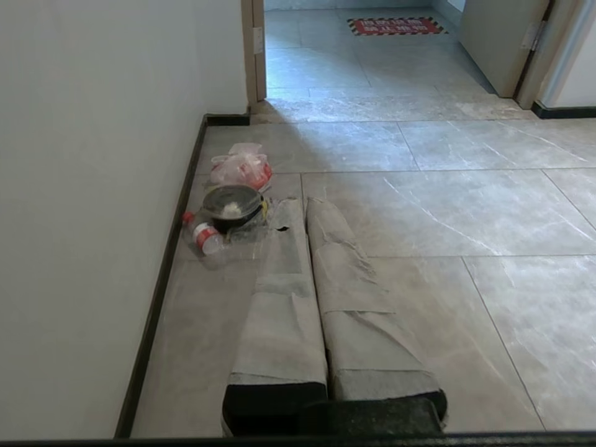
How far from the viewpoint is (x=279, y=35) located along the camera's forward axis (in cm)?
258.7

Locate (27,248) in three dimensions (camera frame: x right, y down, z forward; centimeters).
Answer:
(-31.6, 2.9, 44.7)

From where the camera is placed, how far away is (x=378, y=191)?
4.278ft

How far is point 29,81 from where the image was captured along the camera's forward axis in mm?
457

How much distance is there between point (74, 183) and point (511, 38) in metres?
1.875

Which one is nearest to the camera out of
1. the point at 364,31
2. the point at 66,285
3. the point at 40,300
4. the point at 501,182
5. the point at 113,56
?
the point at 40,300

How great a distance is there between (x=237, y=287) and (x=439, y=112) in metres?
1.222

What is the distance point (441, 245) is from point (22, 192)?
97.8 cm

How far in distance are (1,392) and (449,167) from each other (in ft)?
4.470

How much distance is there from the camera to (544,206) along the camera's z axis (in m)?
1.263

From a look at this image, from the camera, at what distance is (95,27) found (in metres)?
0.640

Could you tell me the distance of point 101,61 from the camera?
0.659 meters

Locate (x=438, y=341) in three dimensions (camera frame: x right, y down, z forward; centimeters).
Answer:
(30.0, 25.5, 88.7)

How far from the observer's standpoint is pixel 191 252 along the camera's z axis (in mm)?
1074

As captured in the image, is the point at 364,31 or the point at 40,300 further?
the point at 364,31

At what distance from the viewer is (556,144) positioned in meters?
1.556

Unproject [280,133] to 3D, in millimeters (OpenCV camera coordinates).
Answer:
(-73, -355, 1595)

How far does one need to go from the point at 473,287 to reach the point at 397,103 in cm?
105.7

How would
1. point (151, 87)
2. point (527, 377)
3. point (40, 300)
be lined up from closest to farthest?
point (40, 300)
point (527, 377)
point (151, 87)

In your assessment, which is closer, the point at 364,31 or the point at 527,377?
the point at 527,377

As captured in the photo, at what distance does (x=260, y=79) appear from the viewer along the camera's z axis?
1721 millimetres

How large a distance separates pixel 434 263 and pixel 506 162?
619mm

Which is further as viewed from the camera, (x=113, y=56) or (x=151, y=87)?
(x=151, y=87)
